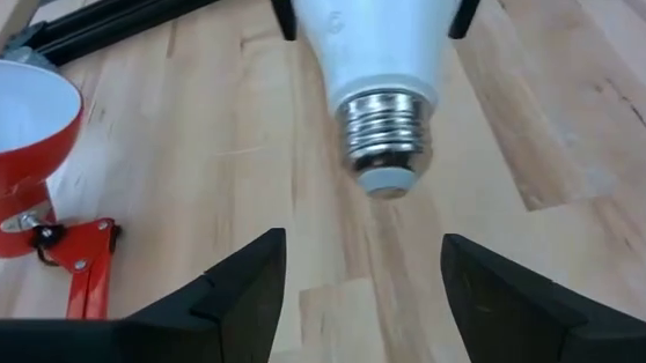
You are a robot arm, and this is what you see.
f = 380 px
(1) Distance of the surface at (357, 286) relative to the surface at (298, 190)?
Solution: about 8.0cm
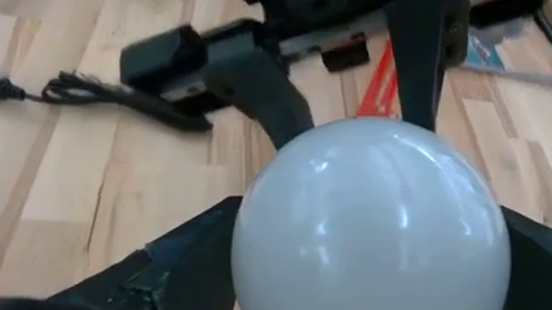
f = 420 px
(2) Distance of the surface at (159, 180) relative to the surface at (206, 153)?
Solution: about 4.5cm
